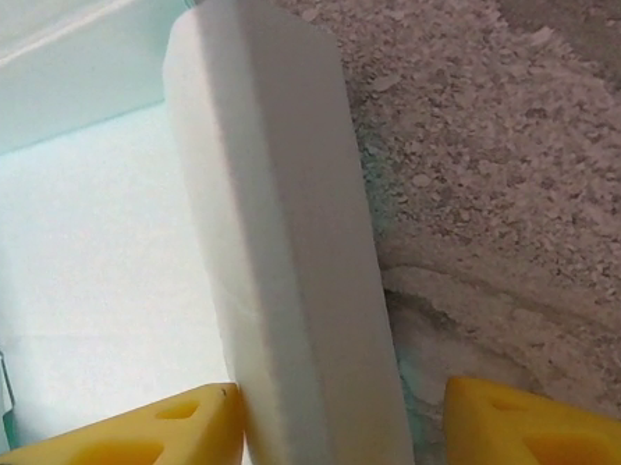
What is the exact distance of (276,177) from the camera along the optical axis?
0.072 m

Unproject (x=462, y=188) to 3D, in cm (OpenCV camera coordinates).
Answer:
(2.8, -0.8, 10.0)

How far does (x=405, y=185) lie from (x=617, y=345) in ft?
0.152

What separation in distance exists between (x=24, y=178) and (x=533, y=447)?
145mm

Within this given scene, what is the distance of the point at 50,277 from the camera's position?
0.158 meters

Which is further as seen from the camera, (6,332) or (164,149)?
(6,332)

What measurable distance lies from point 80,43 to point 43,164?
0.074m

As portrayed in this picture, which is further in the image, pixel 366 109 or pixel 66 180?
pixel 66 180

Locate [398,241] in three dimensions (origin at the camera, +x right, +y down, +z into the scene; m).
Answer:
(0.018, 0.002, 0.108)

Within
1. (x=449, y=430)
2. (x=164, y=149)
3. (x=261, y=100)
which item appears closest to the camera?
(x=261, y=100)

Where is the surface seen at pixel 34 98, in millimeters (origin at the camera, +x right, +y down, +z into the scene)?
(-56, -27, 111)

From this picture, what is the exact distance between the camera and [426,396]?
0.359 feet

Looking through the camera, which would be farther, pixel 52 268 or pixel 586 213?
pixel 52 268

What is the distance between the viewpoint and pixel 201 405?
8.4cm

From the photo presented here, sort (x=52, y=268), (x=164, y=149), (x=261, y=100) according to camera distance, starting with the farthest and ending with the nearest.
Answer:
(x=52, y=268)
(x=164, y=149)
(x=261, y=100)

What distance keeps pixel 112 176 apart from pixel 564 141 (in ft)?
0.342

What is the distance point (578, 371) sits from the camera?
0.307ft

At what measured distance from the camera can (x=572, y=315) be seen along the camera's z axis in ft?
0.304

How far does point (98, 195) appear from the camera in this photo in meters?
0.141

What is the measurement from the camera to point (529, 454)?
0.217 feet

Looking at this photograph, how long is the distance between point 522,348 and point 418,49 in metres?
0.059

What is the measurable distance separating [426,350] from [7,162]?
128mm

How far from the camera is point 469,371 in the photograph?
0.104 meters
